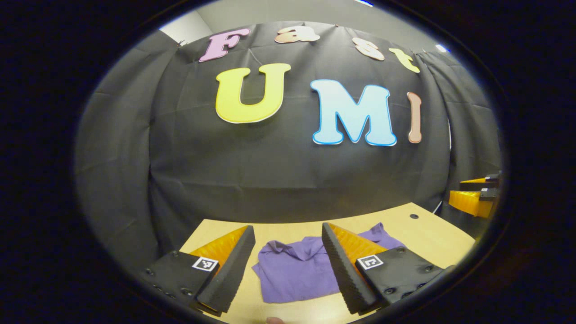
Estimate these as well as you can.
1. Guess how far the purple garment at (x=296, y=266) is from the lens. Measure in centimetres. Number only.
32.0
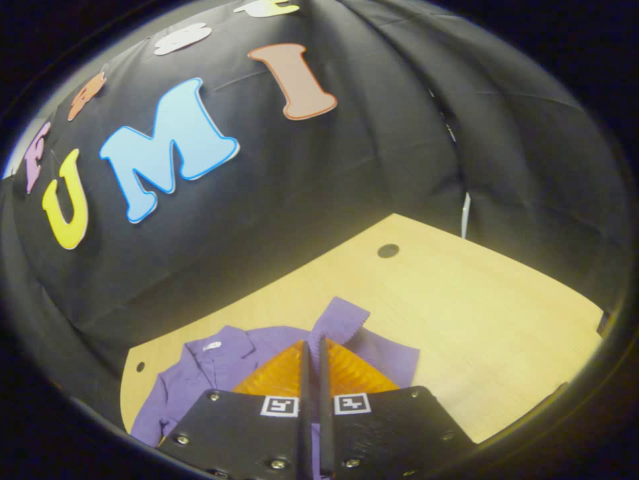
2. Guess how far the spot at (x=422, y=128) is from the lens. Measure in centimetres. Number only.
50.0
